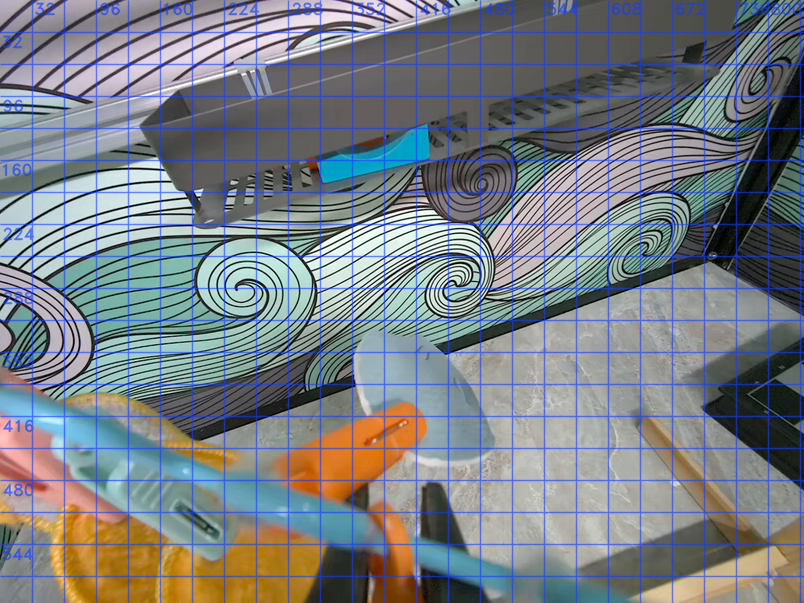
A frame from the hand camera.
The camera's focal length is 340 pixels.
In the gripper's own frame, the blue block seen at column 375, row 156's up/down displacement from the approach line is 7.0 cm up.
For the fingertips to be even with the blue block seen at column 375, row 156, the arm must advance 18.1 cm.
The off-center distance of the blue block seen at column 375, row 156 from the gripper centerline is 1.1 cm to the left.
